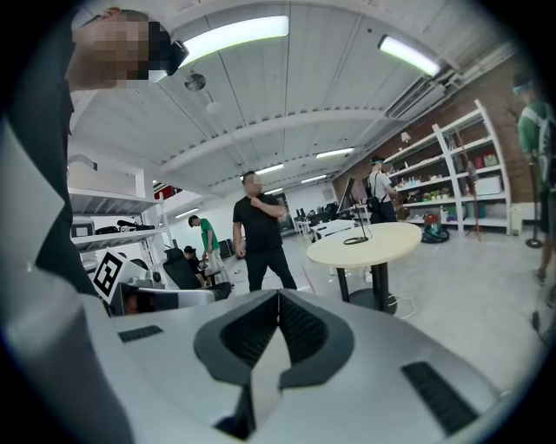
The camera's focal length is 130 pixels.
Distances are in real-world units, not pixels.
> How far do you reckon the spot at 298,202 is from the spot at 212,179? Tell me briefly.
Close to 3.3 m.
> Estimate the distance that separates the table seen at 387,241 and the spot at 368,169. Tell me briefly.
Estimated: 4.9 m.
